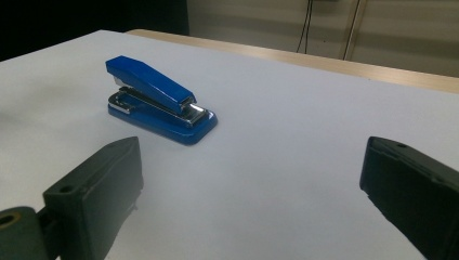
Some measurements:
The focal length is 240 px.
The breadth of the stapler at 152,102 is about 2 inches.
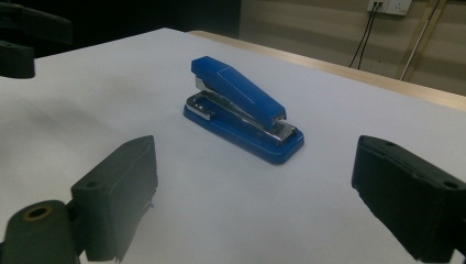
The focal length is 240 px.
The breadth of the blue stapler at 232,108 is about 2 inches.
